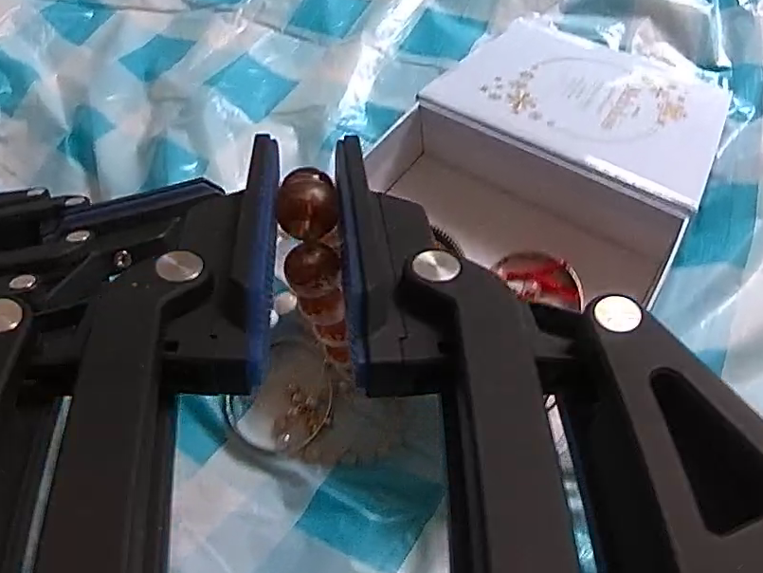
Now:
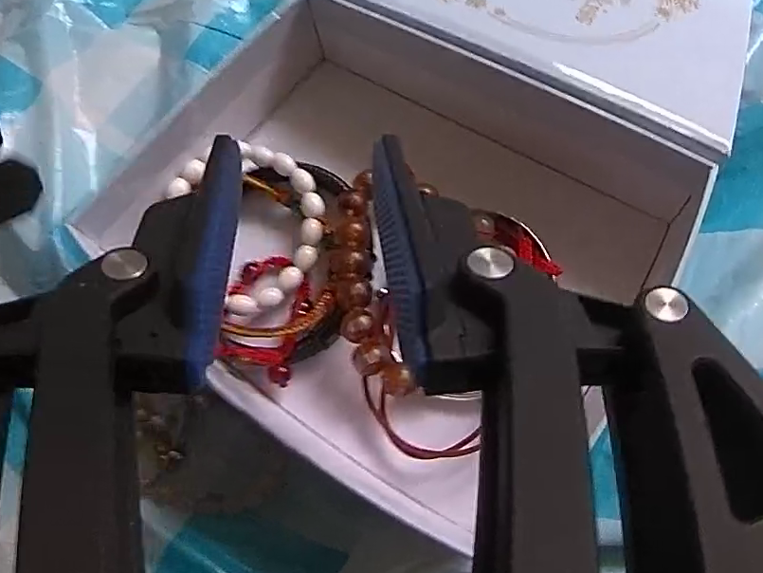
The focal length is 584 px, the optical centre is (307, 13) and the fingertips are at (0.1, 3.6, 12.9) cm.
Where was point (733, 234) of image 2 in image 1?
[705, 267]
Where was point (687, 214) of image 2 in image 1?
[669, 250]
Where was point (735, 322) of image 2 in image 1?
[704, 323]
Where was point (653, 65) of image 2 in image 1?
[651, 156]
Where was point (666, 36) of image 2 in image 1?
[661, 138]
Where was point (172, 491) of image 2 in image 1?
[320, 451]
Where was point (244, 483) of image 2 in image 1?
[375, 440]
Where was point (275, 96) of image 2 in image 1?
[391, 179]
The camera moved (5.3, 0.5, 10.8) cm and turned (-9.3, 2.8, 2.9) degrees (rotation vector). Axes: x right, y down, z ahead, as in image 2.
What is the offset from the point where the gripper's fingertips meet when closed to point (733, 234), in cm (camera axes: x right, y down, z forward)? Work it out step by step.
Match in image 1: (705, 267)
Lens distortion: too large to triangulate
Depth by eye ≈ 15.9 cm
Right of the camera ≈ 15.5 cm
Down from the camera ≈ 8.1 cm
From the fingertips = (right, down, depth) - fingertips = (15.5, 8.1, 15.9) - (0.1, 3.6, 12.9) = (15.4, 4.5, 3.0) cm
Would closing now pinch that exact spot? no
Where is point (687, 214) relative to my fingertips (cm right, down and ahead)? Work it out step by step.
Match in image 1: (669, 250)
Lens distortion: too large to triangulate
Depth by eye ≈ 15.2 cm
Right of the camera ≈ 12.4 cm
Down from the camera ≈ 6.6 cm
From the fingertips = (right, down, depth) - fingertips = (12.4, 6.6, 15.2) - (0.1, 3.6, 12.9) = (12.3, 3.0, 2.3) cm
Would closing now pinch that exact spot? no
